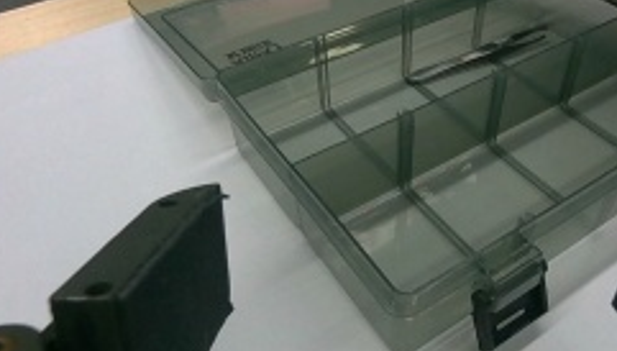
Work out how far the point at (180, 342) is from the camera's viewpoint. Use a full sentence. The point at (180, 342) is at a depth of 85 mm.
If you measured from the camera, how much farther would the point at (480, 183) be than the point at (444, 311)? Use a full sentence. The difference in camera distance, the point at (480, 183) minus the point at (444, 311), is 63 mm.
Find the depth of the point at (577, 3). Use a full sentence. Relative to the camera, the point at (577, 3) sits at a depth of 280 mm.
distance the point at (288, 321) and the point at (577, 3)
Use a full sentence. The distance from the point at (288, 321) to the point at (577, 3) is 223 mm.
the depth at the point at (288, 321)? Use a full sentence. The range from the camera to the point at (288, 321) is 198 mm.
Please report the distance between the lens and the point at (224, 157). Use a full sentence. The depth of the point at (224, 157) is 261 mm.
